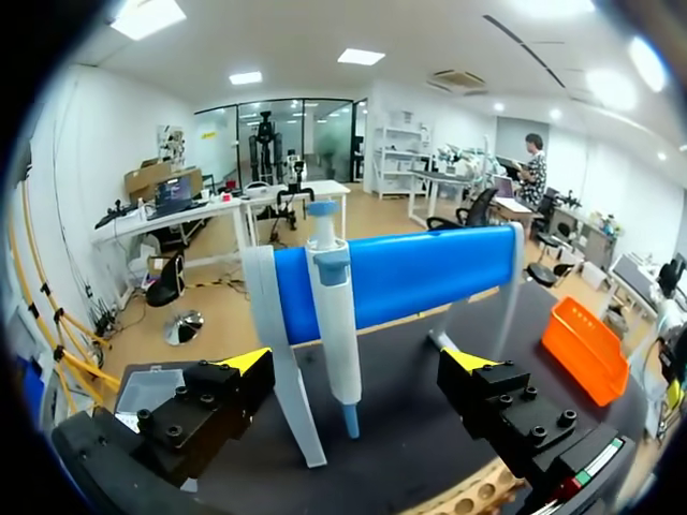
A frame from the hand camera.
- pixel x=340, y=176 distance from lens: 5.56 m
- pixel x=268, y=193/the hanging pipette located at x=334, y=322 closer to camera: the hanging pipette located at x=334, y=322
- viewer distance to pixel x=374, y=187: 4.55 m
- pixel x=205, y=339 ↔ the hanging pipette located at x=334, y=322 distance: 1.58 m
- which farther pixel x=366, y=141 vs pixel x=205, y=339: pixel x=366, y=141
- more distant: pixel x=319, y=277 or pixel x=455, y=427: pixel x=455, y=427
